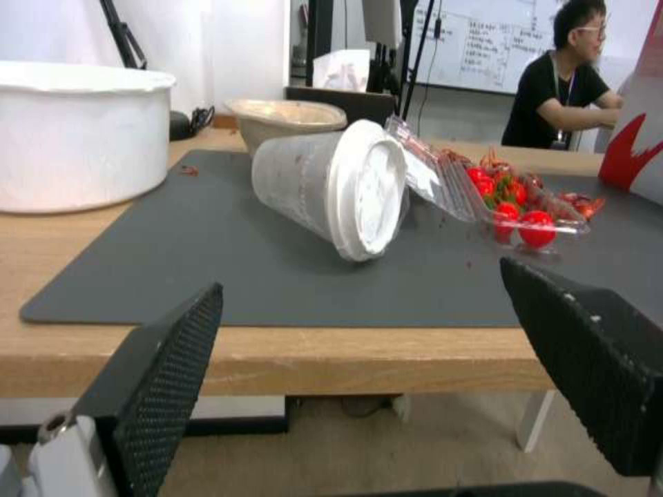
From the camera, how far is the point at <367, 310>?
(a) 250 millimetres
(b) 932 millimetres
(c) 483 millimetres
(a)

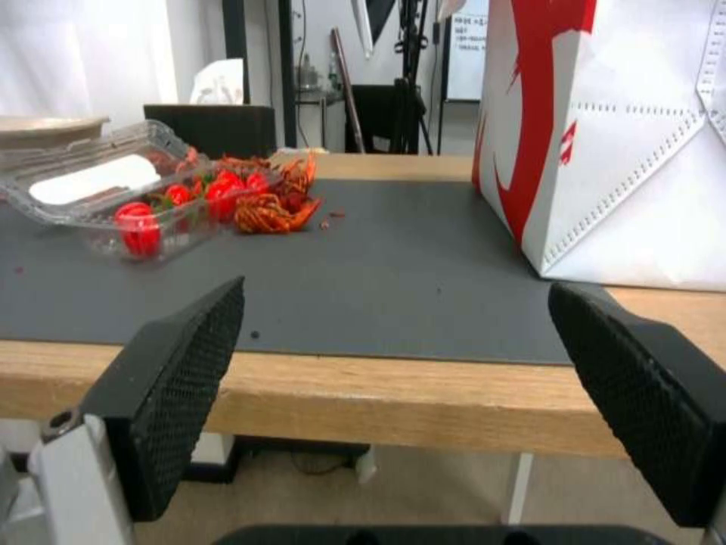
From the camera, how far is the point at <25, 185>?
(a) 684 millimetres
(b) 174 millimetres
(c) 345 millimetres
(c)

